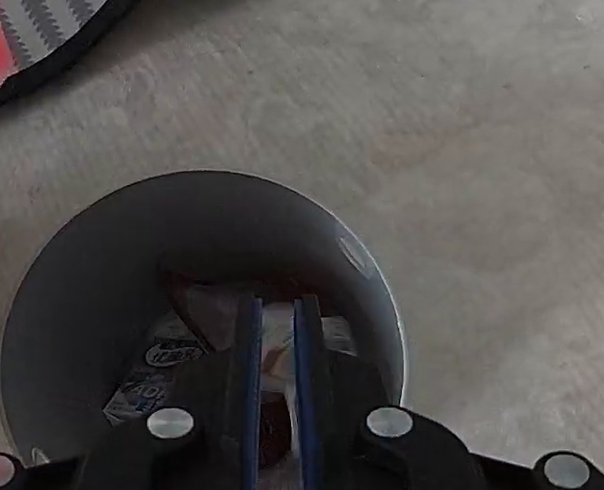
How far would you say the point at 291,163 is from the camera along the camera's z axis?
0.644 m

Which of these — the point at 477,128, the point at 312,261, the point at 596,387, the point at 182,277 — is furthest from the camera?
the point at 477,128

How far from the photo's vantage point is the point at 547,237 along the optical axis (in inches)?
23.56

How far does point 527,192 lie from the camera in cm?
62.1

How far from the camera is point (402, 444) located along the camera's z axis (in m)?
0.079

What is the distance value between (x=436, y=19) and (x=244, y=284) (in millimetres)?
498

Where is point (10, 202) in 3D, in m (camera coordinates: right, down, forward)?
(-0.355, -0.045, 0.635)

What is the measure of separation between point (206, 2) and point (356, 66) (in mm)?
241

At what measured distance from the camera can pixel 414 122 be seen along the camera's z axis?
0.661 metres

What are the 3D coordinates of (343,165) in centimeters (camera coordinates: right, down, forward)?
(4.8, -9.0, 64.3)

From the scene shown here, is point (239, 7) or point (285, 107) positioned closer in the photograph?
point (285, 107)

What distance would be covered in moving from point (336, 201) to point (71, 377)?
35.0 centimetres

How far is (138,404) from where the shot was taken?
0.455m

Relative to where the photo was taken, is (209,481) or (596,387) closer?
(209,481)

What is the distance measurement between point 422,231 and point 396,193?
0.172 ft

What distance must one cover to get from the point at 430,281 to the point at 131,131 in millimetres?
393

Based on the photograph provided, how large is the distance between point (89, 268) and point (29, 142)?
40.1 centimetres

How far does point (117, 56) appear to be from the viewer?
715 mm

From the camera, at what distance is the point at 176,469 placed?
7.7 cm

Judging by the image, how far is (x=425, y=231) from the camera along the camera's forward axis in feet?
1.997

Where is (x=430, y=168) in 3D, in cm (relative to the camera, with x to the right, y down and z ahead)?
(14.6, -8.5, 63.6)

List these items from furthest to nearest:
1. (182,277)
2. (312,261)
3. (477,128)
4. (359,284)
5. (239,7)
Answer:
1. (239,7)
2. (477,128)
3. (182,277)
4. (312,261)
5. (359,284)

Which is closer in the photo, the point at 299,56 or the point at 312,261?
the point at 312,261
